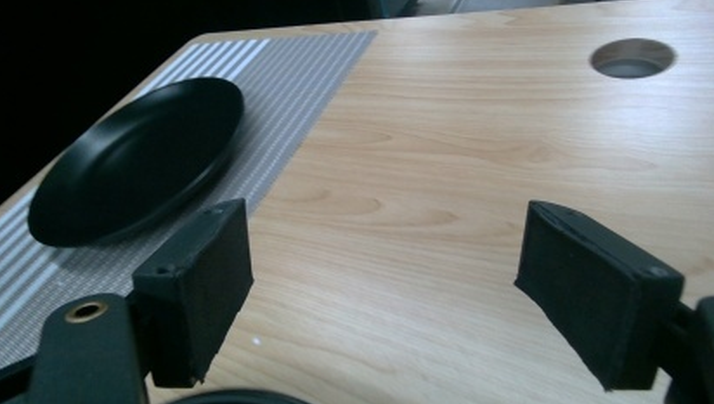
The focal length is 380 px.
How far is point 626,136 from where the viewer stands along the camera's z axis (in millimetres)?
227

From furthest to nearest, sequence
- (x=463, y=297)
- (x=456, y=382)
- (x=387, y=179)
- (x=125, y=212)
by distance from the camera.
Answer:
(x=125, y=212), (x=387, y=179), (x=463, y=297), (x=456, y=382)

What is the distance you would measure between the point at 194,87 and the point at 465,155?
11.61 inches

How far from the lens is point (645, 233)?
0.614 feet

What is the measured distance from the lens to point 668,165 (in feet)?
0.678

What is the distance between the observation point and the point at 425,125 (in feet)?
0.940

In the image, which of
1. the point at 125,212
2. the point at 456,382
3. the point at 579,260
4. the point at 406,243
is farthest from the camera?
the point at 125,212

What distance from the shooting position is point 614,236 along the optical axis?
7.4 cm

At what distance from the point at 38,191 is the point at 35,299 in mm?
110

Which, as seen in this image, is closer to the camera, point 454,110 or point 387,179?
point 387,179

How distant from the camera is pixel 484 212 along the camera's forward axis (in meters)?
0.222

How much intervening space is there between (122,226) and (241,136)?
0.415ft

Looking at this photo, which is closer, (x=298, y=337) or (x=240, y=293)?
(x=240, y=293)

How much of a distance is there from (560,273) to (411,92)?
0.859 ft

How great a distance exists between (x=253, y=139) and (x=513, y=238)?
9.39 inches

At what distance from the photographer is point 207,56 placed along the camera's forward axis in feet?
1.645

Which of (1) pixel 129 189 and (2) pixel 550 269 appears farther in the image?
(1) pixel 129 189

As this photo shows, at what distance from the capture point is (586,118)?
244 millimetres

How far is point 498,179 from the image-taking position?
9.22 inches

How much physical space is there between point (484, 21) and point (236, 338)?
34.5 cm

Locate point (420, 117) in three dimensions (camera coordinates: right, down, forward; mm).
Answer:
(50, -67, 295)

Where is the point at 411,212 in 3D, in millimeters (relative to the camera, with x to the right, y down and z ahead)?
(34, 7, 238)

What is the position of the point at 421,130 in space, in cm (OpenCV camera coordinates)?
(4.9, -5.4, 28.3)
